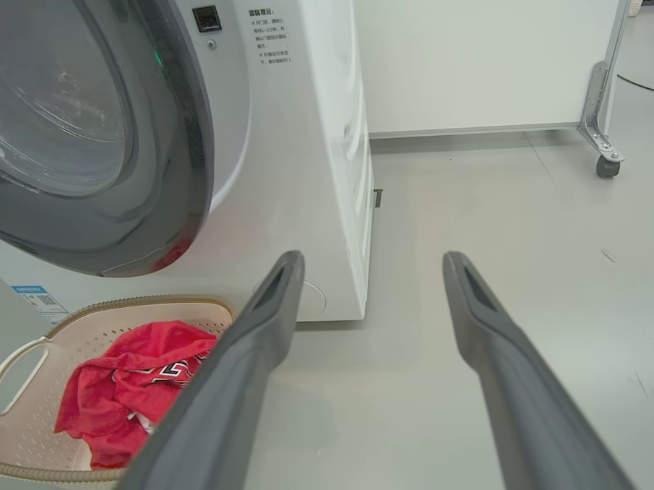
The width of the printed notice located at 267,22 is 31 millimetres.
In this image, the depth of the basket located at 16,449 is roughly 373 millimetres.
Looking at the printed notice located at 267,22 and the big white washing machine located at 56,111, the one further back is the big white washing machine.
